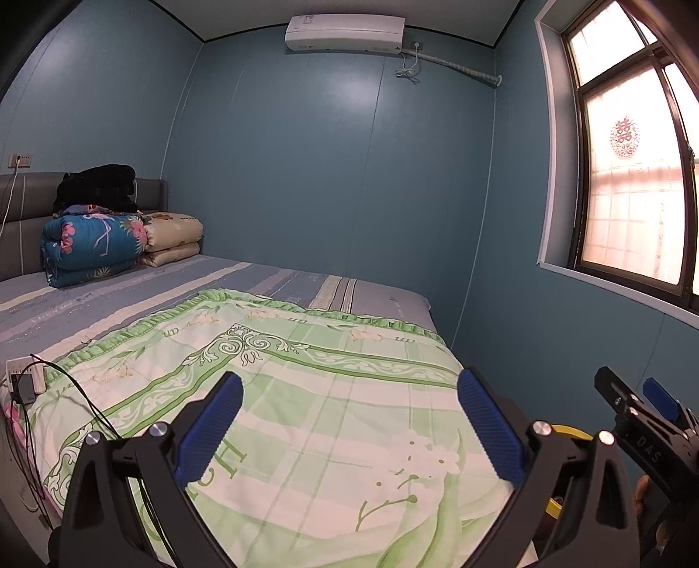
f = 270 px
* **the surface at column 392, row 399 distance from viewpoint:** 0.532 metres
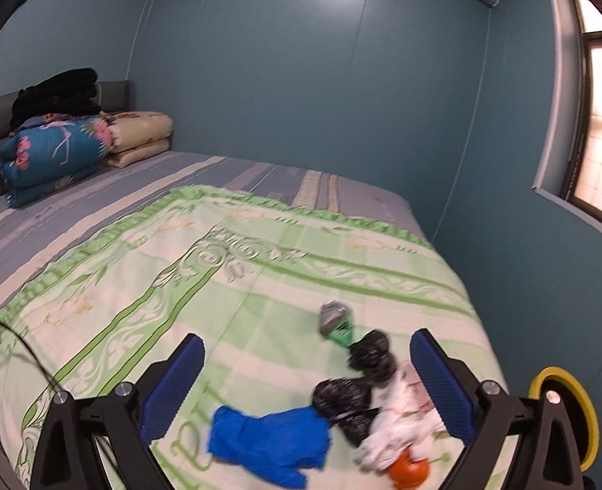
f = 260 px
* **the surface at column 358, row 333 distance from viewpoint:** 0.408 metres
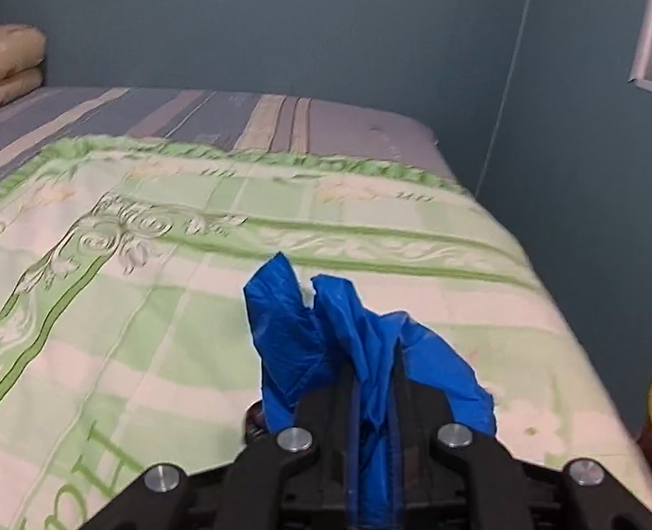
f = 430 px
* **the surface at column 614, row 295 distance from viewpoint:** 0.822 metres
